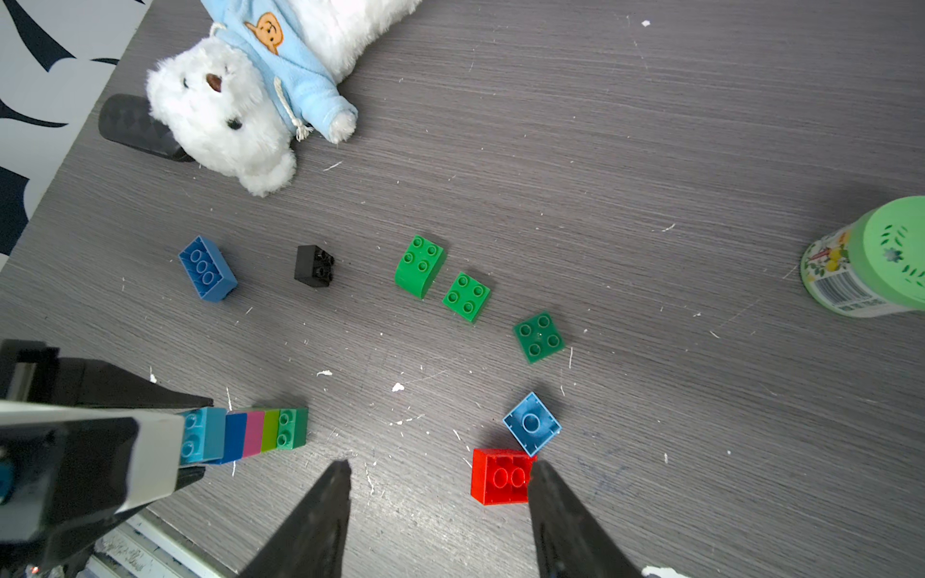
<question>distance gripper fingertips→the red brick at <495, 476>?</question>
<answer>Estimated at 16.7 centimeters.</answer>
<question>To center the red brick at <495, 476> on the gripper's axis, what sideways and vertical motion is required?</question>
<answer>It's 3.6 centimeters right and 13.3 centimeters down.</answer>
